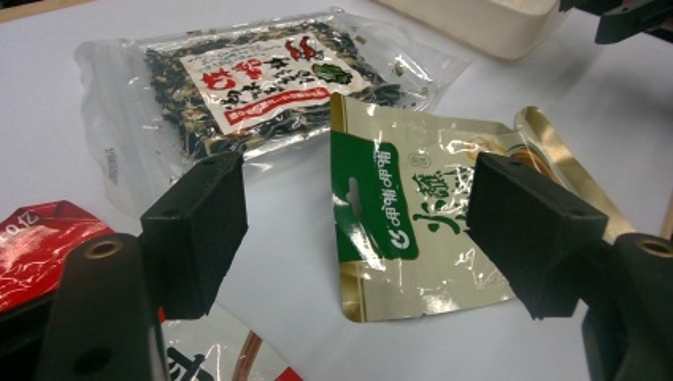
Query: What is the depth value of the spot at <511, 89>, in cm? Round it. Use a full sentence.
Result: The distance from the camera to the spot at <511, 89> is 32 cm.
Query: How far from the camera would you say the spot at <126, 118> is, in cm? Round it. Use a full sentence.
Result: Along the camera's viewing axis, the spot at <126, 118> is 23 cm out.
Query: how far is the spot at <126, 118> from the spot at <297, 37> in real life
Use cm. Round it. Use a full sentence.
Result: Between the spot at <297, 37> and the spot at <126, 118>, the distance is 16 cm.
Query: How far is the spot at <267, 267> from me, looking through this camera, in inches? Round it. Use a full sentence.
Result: Seen from the camera, the spot at <267, 267> lies at a depth of 7 in.
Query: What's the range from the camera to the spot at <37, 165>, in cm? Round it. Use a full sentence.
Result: The estimated depth of the spot at <37, 165> from the camera is 21 cm.
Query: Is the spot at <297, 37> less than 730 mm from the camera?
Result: Yes
